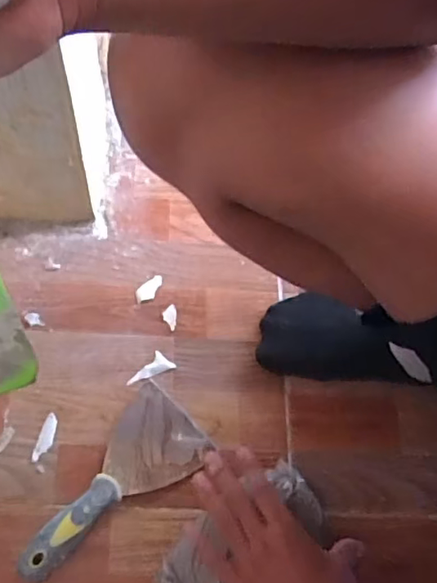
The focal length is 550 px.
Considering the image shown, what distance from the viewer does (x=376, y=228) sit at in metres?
0.324

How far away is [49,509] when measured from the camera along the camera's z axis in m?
0.514

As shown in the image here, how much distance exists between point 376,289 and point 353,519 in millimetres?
283

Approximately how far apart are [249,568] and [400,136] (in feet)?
1.089

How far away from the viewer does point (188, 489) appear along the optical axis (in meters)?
0.542

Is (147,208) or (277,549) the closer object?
(277,549)

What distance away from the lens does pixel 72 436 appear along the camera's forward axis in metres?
0.544

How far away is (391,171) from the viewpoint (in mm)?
314

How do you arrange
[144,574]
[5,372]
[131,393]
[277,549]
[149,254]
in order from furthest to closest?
[149,254] > [131,393] > [144,574] > [277,549] > [5,372]

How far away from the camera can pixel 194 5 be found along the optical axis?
204 mm

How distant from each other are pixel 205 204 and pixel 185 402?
28.5cm

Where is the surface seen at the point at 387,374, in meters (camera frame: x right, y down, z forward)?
(0.171, 0.085, 0.584)

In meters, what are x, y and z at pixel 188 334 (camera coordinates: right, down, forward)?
(-0.033, 0.046, 0.600)

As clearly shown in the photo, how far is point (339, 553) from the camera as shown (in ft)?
1.563

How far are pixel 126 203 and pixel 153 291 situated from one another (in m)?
0.118

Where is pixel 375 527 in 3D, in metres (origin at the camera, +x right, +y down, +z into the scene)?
(0.150, 0.228, 0.552)

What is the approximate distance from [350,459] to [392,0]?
0.438 meters

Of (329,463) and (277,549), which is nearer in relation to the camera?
(277,549)

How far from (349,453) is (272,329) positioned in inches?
5.76

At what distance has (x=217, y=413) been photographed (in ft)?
1.873

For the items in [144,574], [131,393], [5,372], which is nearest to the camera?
[5,372]

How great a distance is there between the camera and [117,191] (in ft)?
2.140
